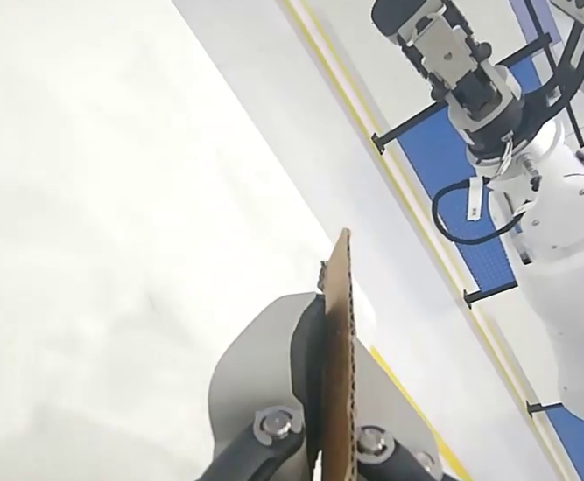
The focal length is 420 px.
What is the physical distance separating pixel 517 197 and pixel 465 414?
2530mm

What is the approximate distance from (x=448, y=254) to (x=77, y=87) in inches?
130.48

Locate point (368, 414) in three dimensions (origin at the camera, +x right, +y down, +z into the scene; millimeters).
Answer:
(17, 40, 91)

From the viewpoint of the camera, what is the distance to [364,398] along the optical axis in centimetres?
9.6

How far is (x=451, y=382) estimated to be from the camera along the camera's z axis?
2.469 metres

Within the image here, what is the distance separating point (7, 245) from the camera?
30.0 cm

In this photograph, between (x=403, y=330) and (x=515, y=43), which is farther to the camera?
(x=515, y=43)

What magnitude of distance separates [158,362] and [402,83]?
9.662ft

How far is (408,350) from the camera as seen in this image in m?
2.172

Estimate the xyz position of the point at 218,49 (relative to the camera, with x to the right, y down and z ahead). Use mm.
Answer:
(-304, -792, 1973)

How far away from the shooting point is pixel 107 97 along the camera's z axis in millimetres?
436

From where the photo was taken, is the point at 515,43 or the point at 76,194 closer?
the point at 76,194

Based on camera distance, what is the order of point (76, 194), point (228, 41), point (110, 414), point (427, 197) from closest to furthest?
point (110, 414), point (76, 194), point (228, 41), point (427, 197)

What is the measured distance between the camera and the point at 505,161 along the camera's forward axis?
350mm

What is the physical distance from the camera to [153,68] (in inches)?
20.15

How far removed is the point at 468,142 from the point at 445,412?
223.2 centimetres

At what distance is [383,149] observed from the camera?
3.121 metres

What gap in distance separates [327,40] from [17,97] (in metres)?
2.936

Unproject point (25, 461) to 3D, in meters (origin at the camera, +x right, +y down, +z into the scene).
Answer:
(-0.164, 0.132, 0.242)

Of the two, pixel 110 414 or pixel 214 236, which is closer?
pixel 110 414

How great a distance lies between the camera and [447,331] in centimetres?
276.4

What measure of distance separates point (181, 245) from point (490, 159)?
0.969 ft

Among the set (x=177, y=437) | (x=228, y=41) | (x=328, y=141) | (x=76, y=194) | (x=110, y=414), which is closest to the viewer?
(x=110, y=414)
